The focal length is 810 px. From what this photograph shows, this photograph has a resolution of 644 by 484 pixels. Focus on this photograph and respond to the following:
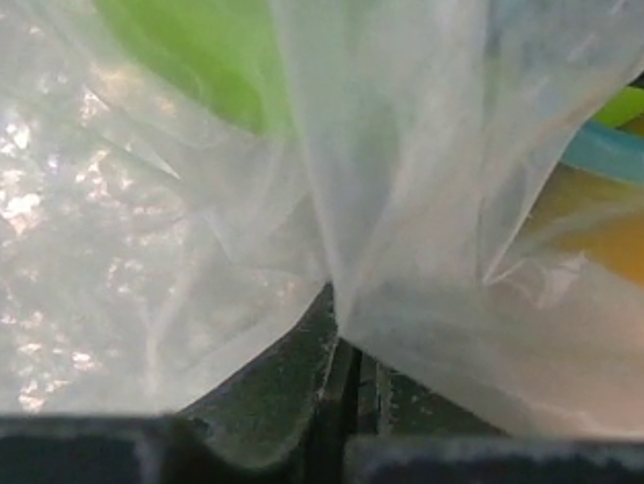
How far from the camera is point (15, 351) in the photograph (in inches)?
6.91

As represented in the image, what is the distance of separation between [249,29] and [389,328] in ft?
0.24

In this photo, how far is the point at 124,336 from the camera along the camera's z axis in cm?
17.6

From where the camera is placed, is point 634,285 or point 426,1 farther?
point 634,285

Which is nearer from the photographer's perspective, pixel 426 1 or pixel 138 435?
pixel 138 435

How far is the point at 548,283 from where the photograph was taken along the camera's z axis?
179mm

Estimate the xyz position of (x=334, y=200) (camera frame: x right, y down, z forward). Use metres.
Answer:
(0.003, -0.009, 0.167)

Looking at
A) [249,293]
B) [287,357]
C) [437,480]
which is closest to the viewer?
[437,480]

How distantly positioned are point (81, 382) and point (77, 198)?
0.142 feet

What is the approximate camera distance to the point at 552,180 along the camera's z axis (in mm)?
166

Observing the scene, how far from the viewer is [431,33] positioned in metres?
0.16

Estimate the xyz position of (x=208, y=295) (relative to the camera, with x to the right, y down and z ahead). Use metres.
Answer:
(-0.023, 0.011, 0.174)

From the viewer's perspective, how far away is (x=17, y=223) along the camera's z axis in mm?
162

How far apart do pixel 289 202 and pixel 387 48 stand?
0.123ft

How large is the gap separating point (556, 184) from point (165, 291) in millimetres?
85

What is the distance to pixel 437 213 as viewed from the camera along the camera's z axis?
16.7 centimetres

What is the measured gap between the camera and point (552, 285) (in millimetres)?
179

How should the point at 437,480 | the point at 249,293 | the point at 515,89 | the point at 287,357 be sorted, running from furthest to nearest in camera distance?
the point at 249,293, the point at 515,89, the point at 287,357, the point at 437,480

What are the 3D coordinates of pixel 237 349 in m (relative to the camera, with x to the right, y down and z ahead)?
(-0.018, 0.023, 0.181)

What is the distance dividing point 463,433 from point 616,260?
116 millimetres

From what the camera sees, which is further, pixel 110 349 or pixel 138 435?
pixel 110 349

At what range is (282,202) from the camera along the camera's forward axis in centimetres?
16.8
